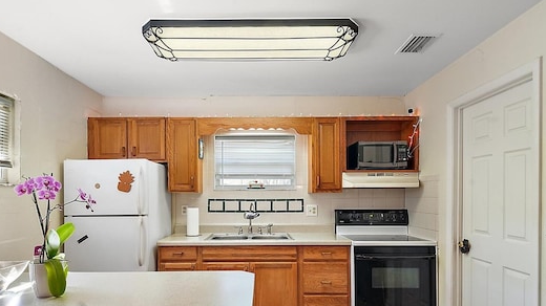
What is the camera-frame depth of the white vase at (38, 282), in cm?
137.6
